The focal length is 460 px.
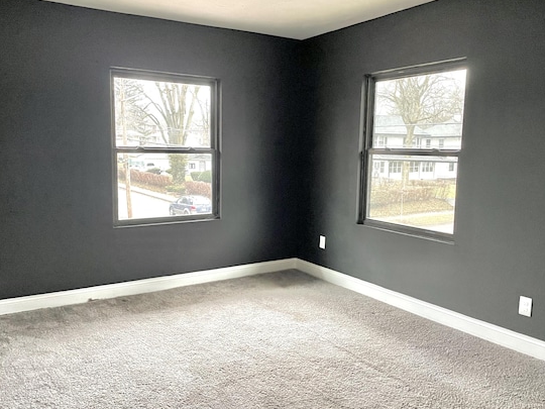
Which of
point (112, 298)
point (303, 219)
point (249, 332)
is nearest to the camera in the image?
point (249, 332)

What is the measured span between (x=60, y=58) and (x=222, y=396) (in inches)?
111

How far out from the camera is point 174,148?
423cm

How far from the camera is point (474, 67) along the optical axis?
3.20 m

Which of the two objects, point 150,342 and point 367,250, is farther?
point 367,250

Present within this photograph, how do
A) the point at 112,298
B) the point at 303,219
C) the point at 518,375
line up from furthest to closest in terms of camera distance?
the point at 303,219 → the point at 112,298 → the point at 518,375

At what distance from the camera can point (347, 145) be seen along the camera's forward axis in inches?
169

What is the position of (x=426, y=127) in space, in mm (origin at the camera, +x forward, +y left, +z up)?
(3643, -1235, 615)

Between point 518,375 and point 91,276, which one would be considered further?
point 91,276

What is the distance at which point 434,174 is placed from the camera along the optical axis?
3603mm

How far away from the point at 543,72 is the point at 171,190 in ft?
10.2

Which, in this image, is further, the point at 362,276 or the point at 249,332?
the point at 362,276

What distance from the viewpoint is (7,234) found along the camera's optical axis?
3530mm

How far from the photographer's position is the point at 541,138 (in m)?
2.86

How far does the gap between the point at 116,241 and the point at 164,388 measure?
5.84ft

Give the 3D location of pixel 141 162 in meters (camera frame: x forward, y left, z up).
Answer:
(4.10, 1.18, 0.38)

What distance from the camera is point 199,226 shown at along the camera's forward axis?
14.5ft

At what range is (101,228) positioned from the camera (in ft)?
12.8

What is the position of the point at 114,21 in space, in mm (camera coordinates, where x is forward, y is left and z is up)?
(3778, 1316, 1522)

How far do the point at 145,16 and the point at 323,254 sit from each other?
279 cm

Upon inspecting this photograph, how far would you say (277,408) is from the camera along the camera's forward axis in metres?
2.36

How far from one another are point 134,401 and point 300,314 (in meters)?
1.61

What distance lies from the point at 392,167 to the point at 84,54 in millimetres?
2737
